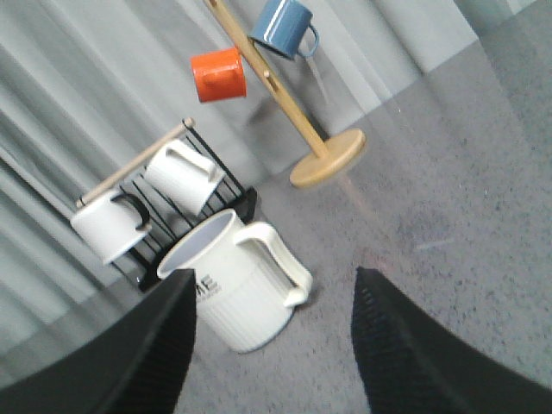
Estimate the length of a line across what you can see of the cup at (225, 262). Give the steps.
Physical size ≈ 12.1 cm
Endpoints: (193, 229), (286, 323)
Size in pixels = √((286 - 193)² + (323 - 229)²) = 132 px
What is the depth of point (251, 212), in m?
0.68
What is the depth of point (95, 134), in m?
0.81
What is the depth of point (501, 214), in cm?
30.1
